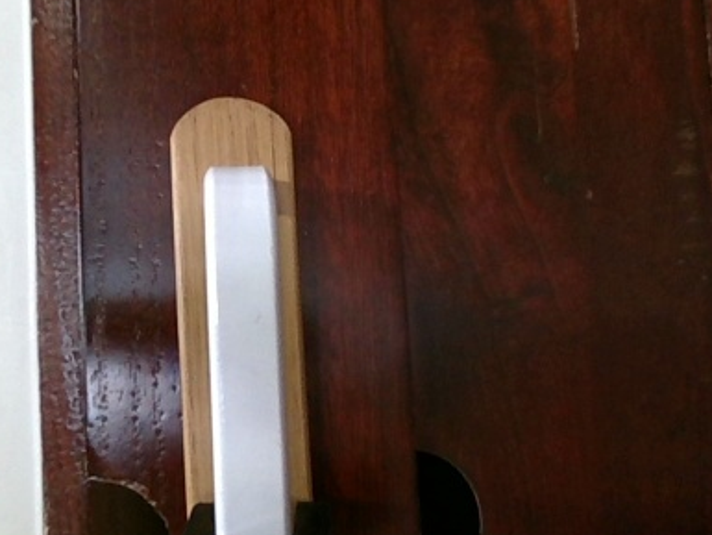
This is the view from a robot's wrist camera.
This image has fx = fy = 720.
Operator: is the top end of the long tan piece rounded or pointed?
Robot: rounded
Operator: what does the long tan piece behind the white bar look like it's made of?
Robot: light wood
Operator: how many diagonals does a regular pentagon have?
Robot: a regular pentagon has five diagonals.
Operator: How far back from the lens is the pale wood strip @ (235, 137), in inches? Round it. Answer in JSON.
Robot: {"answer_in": 7}
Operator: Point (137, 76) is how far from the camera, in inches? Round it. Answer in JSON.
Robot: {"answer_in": 8}
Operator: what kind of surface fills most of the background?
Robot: it's a dark reddish-brown surface that looks like glossy, worn wood.
